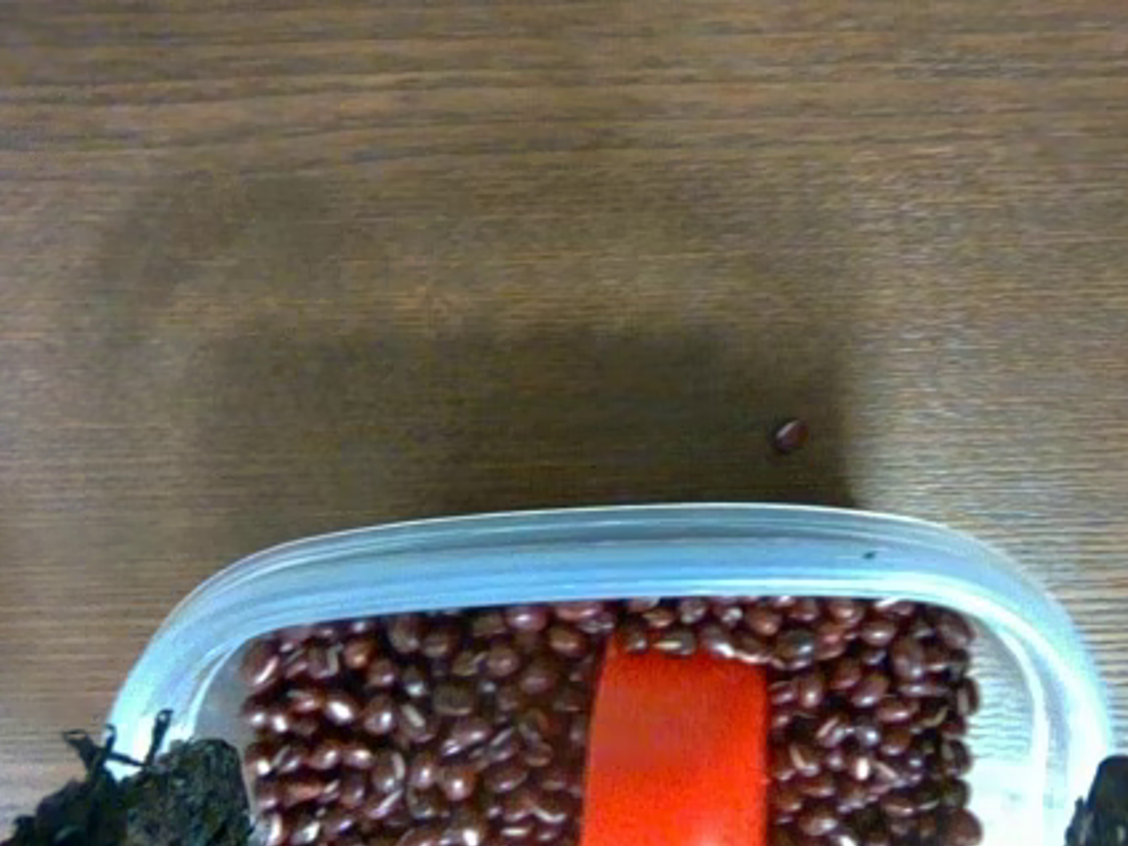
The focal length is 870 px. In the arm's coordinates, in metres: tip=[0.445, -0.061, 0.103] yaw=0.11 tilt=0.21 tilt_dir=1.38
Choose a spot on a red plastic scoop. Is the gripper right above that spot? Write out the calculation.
Red plastic scoop: pixel (671, 815)
Going straight down, the gripper lands at: (654, 599)
Offset right in the picture ≈ 0.002 m
Offset up in the picture ≈ -0.032 m
Picture right, in the arm's axes = (cos(yaw), sin(yaw)) = (cos(0.11), sin(0.11)) = (0.994, 0.110)
Picture up, in the arm's axes = (-sin(yaw), cos(yaw)) = (-0.110, 0.994)
Move = offset right × picture right + offset up × picture up = 0.002 × (0.994, 0.110) + (-0.032) × (-0.110, 0.994) = (0.006, -0.032) m
New position = tip + move = (0.445, -0.061) + (0.006, -0.032) = (0.451, -0.093) m
Distance to move = √(0.006² + (-0.032)²) = 0.033 m
Lined up (within 0.02 m)? 0.033 ≥ 0.02, so no
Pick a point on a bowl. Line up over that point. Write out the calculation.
Bowl: pixel (623, 549)
Going straight down, the gripper lands at: (654, 599)
Offset right in the picture ≈ -0.005 m
Offset up in the picture ≈ 0.017 m
Picture right, in the arm's axes = (cos(yaw), sin(yaw)) = (cos(0.11), sin(0.11)) = (0.994, 0.110)
Picture up, in the arm's axes = (-sin(yaw), cos(yaw)) = (-0.110, 0.994)
Move = offset right × picture right + offset up × picture up = -0.005 × (0.994, 0.110) + 0.017 × (-0.110, 0.994) = (-0.007, 0.016) m
New position = tip + move = (0.445, -0.061) + (-0.007, 0.016) = (0.438, -0.045) m
Distance to move = √((-0.007)² + 0.016²) = 0.017 m
Lined up to begin with (within 0.02 m)? 0.017 < 0.02, so yes
